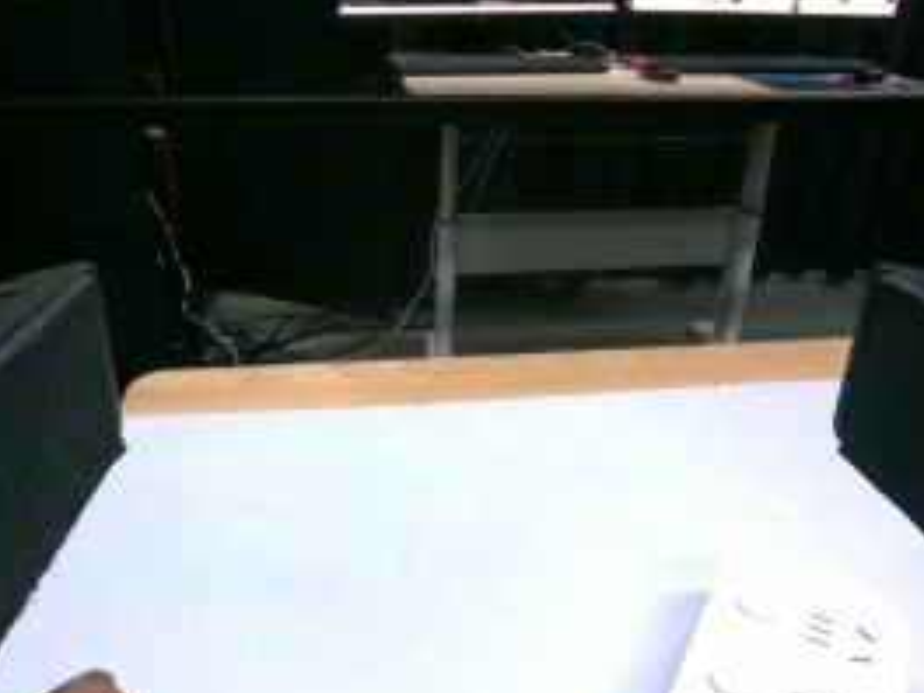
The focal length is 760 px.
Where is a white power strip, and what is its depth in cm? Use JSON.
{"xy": [792, 673], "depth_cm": 27.0}
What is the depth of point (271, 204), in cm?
220.6
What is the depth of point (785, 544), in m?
0.38
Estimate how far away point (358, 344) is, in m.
2.23
